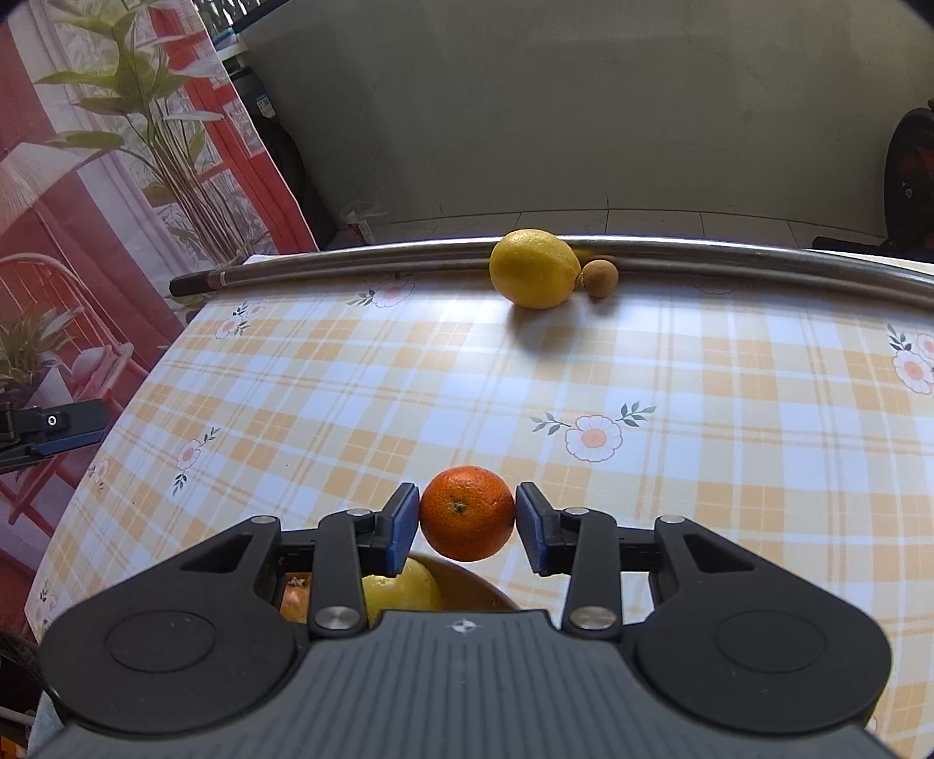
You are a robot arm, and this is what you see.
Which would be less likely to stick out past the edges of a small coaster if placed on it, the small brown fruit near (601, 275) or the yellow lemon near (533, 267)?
the small brown fruit
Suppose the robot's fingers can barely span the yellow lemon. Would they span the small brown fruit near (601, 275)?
yes
